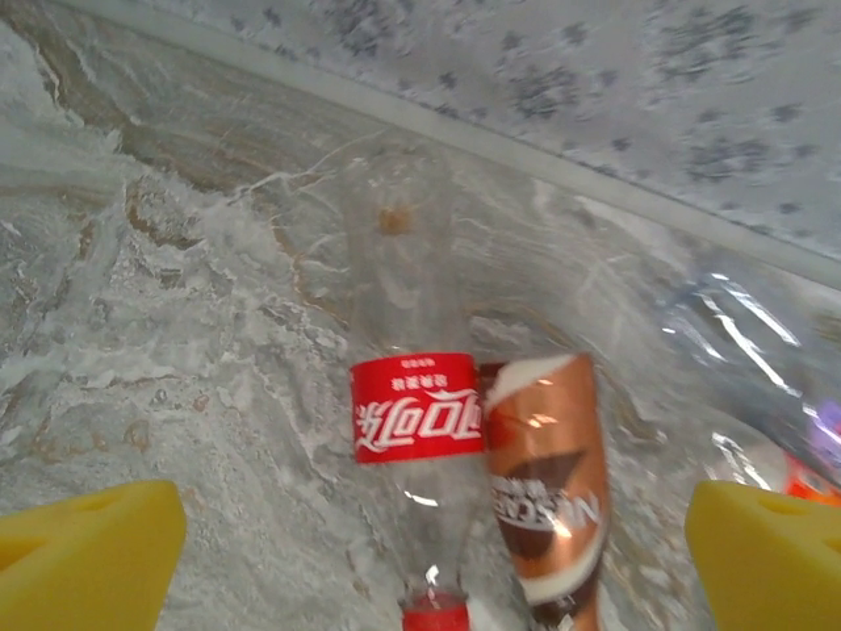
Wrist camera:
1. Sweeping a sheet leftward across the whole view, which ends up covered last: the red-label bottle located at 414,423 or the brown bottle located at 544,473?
the red-label bottle
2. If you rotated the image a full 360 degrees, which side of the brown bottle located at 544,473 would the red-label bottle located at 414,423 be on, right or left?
left
